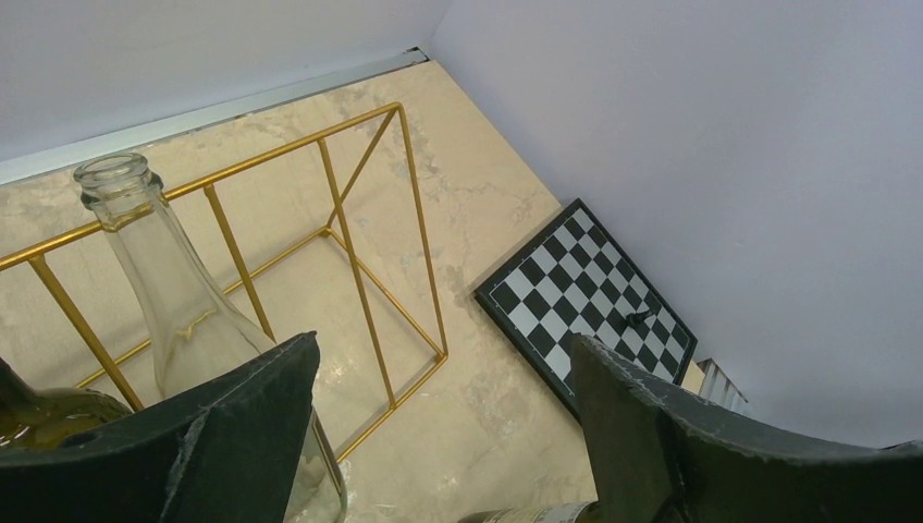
1. What's the distance from my viewpoint to the wine bottle at [49, 414] (cm)?
20 centimeters
2. teleop check: sideways distance from claw to the wine bottle at [49, 414] (cm)?
Left: 18 centimeters
